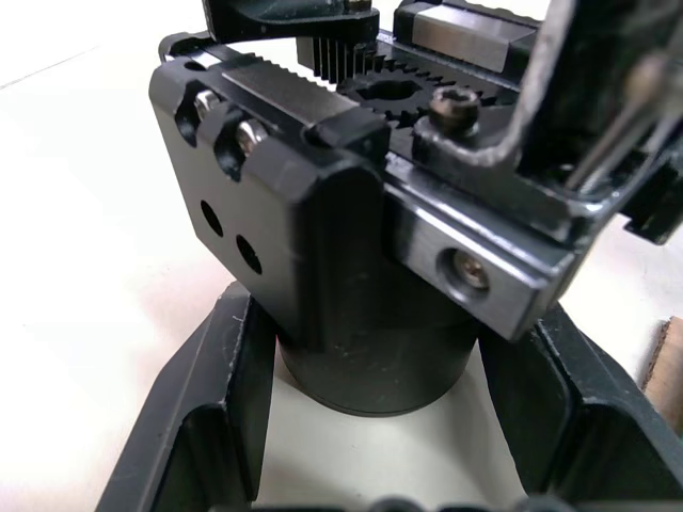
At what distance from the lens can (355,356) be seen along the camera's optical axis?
74 mm

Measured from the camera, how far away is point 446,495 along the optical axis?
0.261 ft

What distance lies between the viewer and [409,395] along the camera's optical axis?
0.08m

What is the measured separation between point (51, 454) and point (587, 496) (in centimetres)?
9.7

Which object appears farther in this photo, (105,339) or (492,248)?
(105,339)

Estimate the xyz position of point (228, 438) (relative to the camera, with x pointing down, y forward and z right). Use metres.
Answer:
(0.026, 0.060, -0.016)

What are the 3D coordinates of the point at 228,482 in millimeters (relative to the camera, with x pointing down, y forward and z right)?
(35, 65, -17)

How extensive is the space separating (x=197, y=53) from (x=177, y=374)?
53mm

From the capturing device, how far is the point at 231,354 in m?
0.06

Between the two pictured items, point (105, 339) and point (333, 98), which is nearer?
point (333, 98)

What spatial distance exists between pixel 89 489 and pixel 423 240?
0.08m

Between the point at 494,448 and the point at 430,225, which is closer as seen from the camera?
the point at 430,225

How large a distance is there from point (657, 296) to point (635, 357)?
2.5 centimetres

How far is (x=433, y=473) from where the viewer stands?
0.08 m

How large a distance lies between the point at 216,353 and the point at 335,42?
5.9 cm

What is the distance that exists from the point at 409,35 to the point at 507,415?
7.0 cm

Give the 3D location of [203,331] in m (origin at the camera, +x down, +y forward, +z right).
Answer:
(0.012, 0.068, -0.022)

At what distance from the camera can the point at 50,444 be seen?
8.4 cm

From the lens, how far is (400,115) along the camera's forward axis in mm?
65

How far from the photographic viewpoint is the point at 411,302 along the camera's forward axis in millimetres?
65

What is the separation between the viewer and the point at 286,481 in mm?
83
